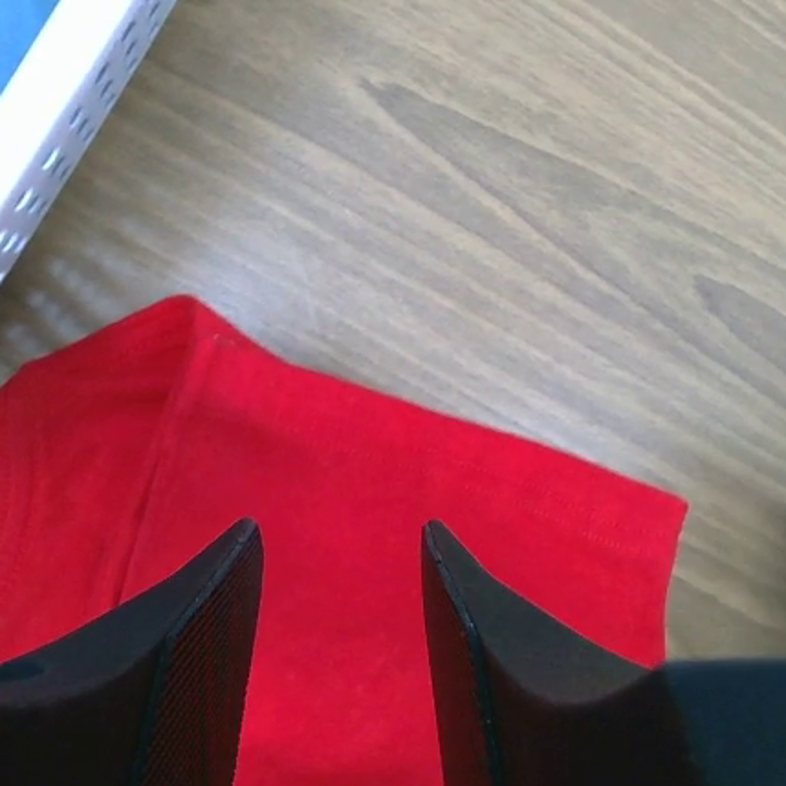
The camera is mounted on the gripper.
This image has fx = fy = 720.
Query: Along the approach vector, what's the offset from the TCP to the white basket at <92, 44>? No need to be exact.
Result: 5 cm
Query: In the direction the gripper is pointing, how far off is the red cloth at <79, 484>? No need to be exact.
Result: 4 cm
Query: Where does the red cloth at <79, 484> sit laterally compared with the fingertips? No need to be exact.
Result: 8 cm to the left
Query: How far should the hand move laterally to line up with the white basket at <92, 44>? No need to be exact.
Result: 4 cm to the left
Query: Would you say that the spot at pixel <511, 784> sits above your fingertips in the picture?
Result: no
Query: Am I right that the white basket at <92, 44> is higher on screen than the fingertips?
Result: yes
